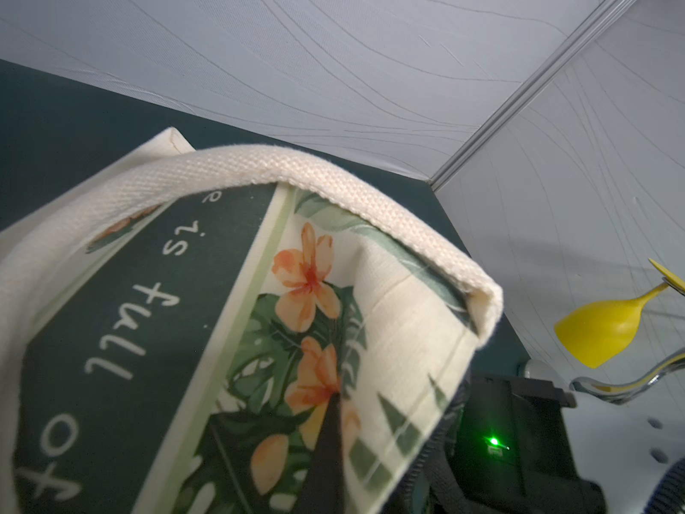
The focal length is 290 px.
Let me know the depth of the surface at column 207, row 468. Approx. 9.6 cm.
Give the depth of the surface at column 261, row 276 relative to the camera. Approx. 11.9 cm.
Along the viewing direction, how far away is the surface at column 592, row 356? Approx. 45.3 cm.
